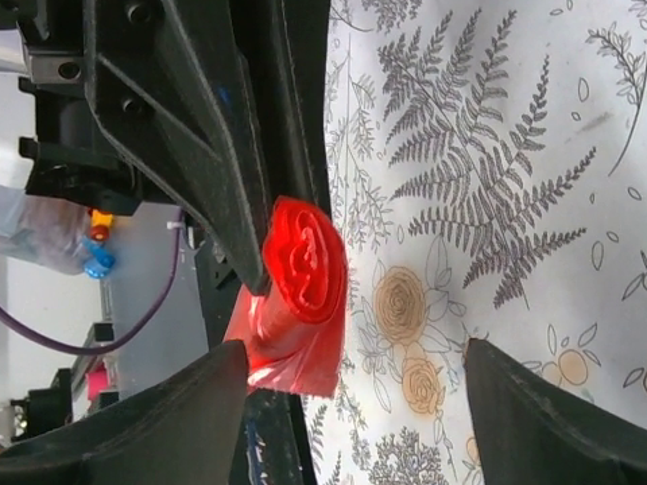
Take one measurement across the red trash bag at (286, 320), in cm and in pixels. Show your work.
Real size ≈ 5.2 cm
Endpoints: (277, 389), (302, 202)
Size in pixels = √((302 − 277)² + (389 − 202)²) = 189 px
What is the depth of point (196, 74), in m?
0.124
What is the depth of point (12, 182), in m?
0.359
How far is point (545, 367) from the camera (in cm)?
20.1
